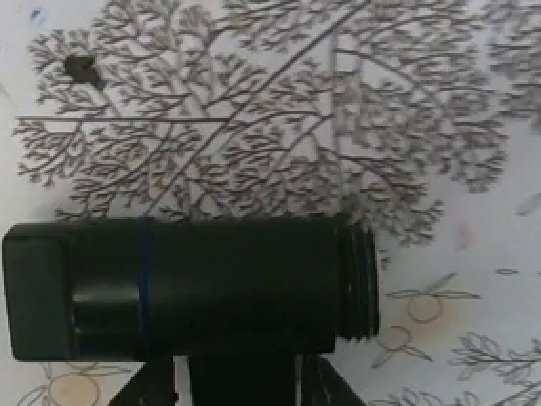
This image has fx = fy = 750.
> Determine whether the spot at pixel <402, 387> or the spot at pixel <526, 109> is closer to the camera. Reply in plain English.
Going with the spot at pixel <526, 109>.
> Along the viewing direction, how far away is the black T-shaped threaded fitting seen at <189, 288> in m? Round it. Reply in plain English.
Maybe 0.12m.
> The spot at pixel <309, 284> is how far from the camera in m? Round it. Reply in plain English.
The depth is 0.12m.
